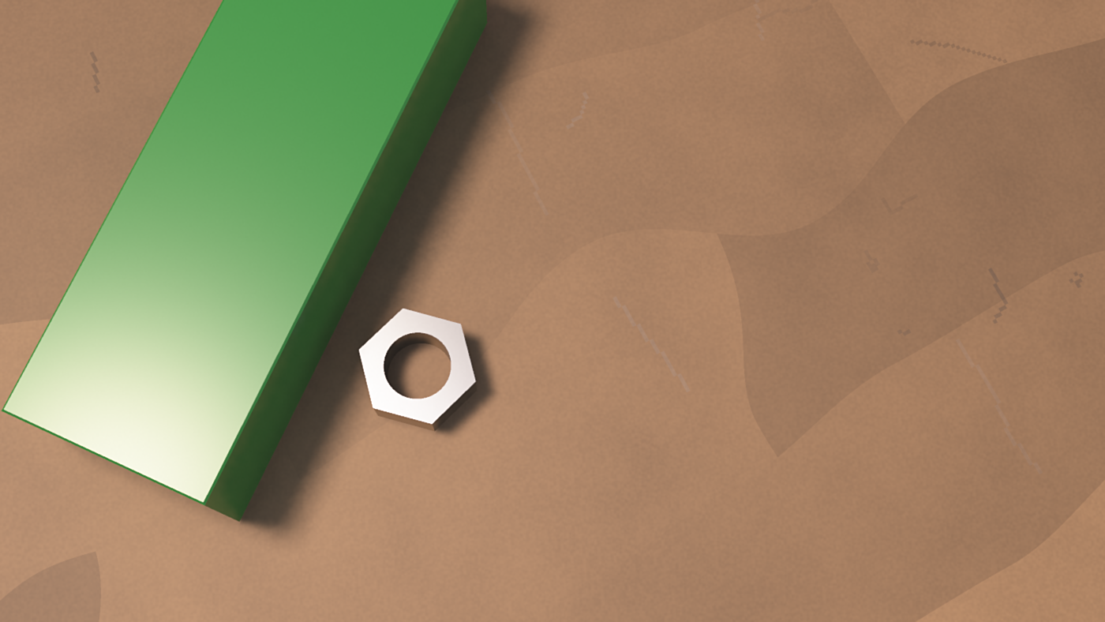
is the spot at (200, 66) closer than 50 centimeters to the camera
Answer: Yes.
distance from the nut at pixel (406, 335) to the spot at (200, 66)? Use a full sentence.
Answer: Measured in 3D, the distance from the nut at pixel (406, 335) to the spot at (200, 66) is 6.0 centimeters.
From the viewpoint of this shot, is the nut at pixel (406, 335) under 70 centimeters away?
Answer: Yes.
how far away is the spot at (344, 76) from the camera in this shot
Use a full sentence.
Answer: By my estimate, the spot at (344, 76) is 27.1 centimeters from the camera.
